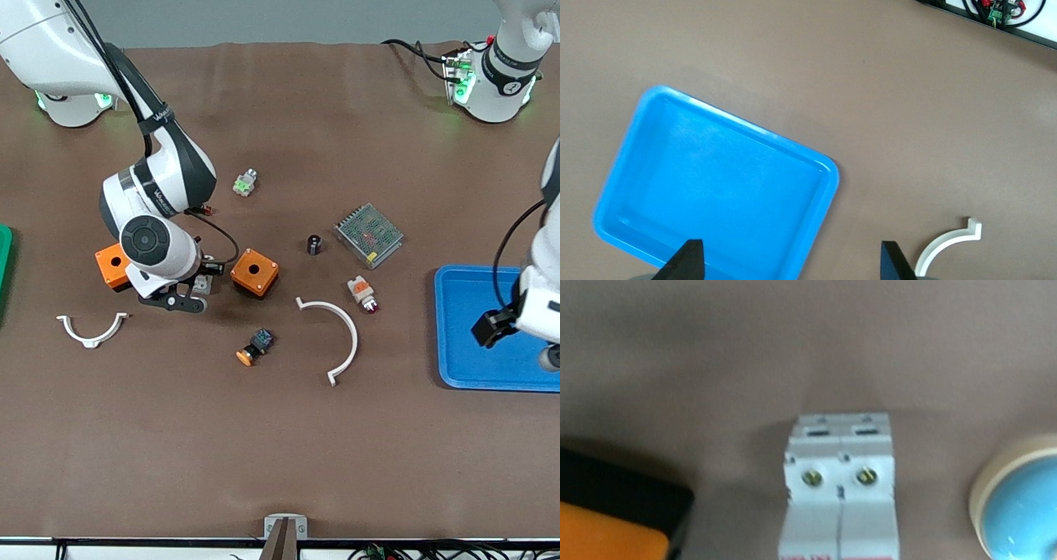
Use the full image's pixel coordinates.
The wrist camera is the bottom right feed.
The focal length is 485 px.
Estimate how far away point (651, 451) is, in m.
0.198
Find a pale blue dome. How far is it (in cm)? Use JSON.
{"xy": [1053, 513], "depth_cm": 17.2}
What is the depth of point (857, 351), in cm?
18.3
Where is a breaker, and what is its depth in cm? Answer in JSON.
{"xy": [841, 544], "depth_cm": 14.7}
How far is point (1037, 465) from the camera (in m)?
0.186
